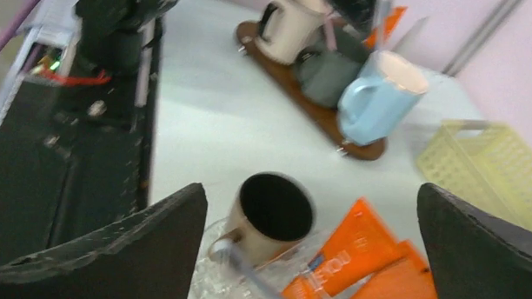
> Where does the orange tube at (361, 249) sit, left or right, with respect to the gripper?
Right
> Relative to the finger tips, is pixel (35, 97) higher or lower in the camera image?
Higher
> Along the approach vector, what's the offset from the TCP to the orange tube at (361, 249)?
0.026 meters
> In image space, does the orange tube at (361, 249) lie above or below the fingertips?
Below
